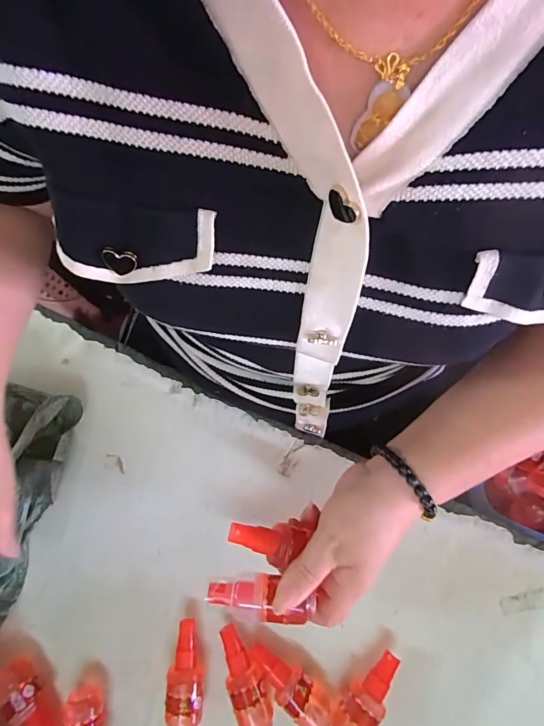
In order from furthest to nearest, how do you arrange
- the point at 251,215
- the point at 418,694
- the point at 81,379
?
1. the point at 81,379
2. the point at 418,694
3. the point at 251,215

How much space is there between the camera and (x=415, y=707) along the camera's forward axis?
32.5 cm

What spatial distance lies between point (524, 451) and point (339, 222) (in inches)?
8.03

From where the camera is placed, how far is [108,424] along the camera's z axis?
40.7 cm

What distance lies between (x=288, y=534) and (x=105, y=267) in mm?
216

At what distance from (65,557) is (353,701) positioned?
27.9 cm

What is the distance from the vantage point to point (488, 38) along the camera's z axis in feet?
0.445

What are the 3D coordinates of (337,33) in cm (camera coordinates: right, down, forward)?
(2.2, -11.2, 13.8)

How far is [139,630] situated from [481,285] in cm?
38.6

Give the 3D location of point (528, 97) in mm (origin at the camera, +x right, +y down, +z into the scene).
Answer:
(91, -94, 145)

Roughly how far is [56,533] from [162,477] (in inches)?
4.46

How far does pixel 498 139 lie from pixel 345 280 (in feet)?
0.259

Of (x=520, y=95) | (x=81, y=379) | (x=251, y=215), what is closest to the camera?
(x=520, y=95)

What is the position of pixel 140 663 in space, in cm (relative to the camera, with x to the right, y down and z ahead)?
(-11.6, 26.4, 34.1)

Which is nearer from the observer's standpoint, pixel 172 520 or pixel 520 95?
pixel 520 95

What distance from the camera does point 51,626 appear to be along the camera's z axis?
0.349 meters

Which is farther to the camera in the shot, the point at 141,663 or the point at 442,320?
the point at 141,663

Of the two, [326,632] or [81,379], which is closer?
[326,632]

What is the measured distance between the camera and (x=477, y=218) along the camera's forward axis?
177 millimetres

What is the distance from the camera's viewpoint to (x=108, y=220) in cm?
19.4

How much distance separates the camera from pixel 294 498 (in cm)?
37.5

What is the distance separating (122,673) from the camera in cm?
33.8

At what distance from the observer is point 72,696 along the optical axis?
31.8cm
